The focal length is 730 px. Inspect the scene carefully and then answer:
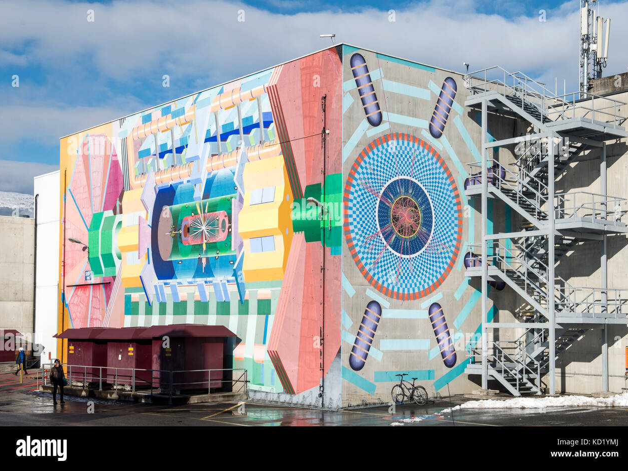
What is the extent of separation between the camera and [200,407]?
24861 mm

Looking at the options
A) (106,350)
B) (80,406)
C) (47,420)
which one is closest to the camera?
(47,420)

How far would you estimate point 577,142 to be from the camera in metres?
26.8

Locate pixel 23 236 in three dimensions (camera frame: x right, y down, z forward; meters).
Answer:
(-18.52, 0.08, 46.80)

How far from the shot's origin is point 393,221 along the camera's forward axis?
2600cm

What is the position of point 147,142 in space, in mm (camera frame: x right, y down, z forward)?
(-7649, -4251, 33628)

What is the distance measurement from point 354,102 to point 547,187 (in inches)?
305

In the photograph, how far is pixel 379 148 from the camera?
25.8 m

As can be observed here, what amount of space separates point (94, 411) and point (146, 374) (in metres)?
4.49

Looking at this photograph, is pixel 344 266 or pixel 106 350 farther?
pixel 106 350

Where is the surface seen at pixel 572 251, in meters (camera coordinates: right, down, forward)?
(9.91, 0.61, 28.02)

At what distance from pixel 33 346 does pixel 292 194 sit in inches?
1067

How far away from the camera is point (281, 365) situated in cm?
2616

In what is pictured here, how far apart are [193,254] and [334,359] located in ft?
30.2

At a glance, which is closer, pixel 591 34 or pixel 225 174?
pixel 225 174

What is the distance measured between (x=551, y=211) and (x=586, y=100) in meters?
5.17

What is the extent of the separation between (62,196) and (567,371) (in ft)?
89.8

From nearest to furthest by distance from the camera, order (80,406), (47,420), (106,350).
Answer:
1. (47,420)
2. (80,406)
3. (106,350)

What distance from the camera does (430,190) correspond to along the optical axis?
27106 millimetres

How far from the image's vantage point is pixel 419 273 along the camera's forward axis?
2648 cm

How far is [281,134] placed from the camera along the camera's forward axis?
26.9m

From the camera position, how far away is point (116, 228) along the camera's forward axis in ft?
115

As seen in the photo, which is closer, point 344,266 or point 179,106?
point 344,266
